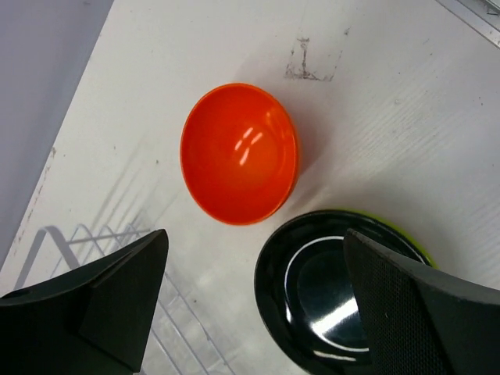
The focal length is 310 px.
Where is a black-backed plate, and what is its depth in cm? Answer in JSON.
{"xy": [305, 296], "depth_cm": 27.0}
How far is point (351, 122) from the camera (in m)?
0.248
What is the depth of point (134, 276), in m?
0.109
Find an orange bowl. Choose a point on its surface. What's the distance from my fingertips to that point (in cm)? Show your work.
Where the fingertips would meet: at (253, 229), depth ≈ 14.9 cm
Orange bowl: at (240, 156), depth ≈ 27.7 cm
Ahead = object depth - fingertip depth = 27.7 - 14.9 = 12.8 cm
Right of the fingertips ≈ -1.3 cm
Down from the fingertips ≈ -5.0 cm
Total distance = √(ahead² + right² + down²) = √(12.8² + (-1.3)² + (-5.0)²) = 13.8 cm
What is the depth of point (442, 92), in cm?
21.3
